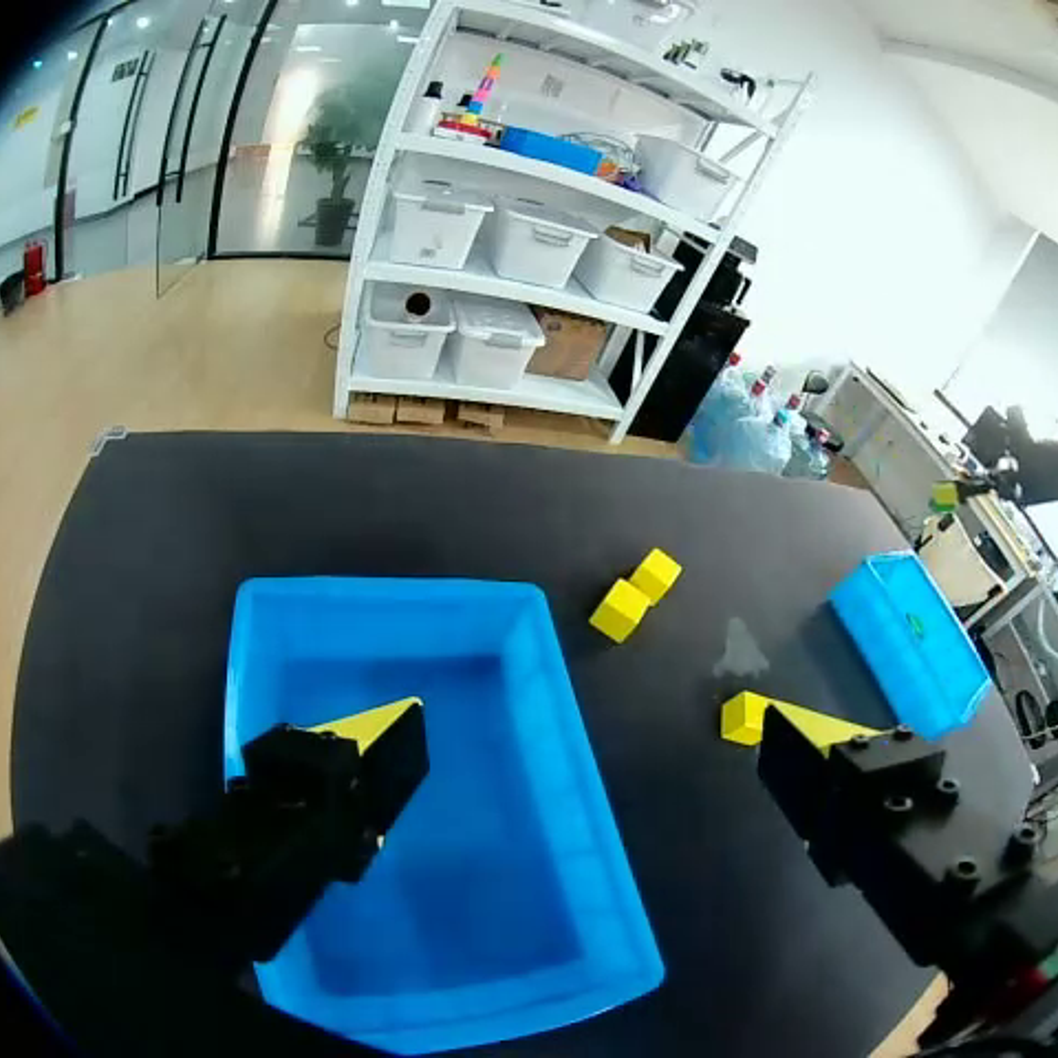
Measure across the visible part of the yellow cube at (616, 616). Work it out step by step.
Physical span: about 4.1 cm
Endpoints: (603, 634), (637, 589)
Span in pixels = sqrt((637 - 603)^2 + (634 - 589)^2) = 56 px
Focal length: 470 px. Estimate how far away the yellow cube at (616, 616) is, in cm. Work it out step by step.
Distance = focal length * physical span / span in pixels = 470 * 4.1 / 56 = 34.4 cm
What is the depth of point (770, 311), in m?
2.261
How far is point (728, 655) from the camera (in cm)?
38.3
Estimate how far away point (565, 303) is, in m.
1.367
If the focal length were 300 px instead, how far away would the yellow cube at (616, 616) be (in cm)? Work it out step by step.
Distance = focal length * physical span / span in pixels = 300 * 4.1 / 56 = 22.0 cm
